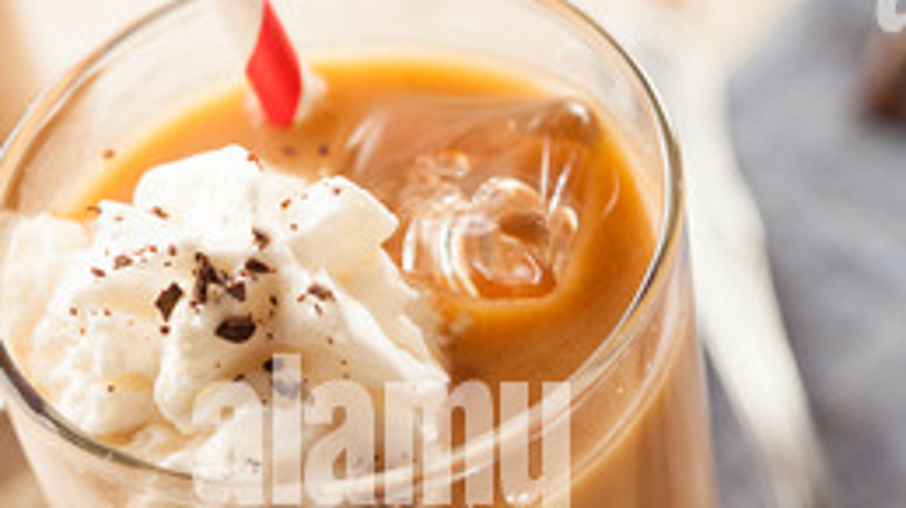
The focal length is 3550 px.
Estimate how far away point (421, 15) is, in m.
0.387
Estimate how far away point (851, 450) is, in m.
0.489
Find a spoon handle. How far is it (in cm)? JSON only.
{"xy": [746, 299], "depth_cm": 49.1}
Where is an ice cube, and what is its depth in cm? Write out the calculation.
Position in the image: (484, 187)
Edge pixels: (351, 162), (610, 201)
Apparent span = √((610 − 351)² + (201 − 162)²) = 262 px
Actual span ≈ 2.7 cm
Distance = focal length × actual span / apparent span = 3550 × 2.7 / 262 = 36.6 cm
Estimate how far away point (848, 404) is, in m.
0.492
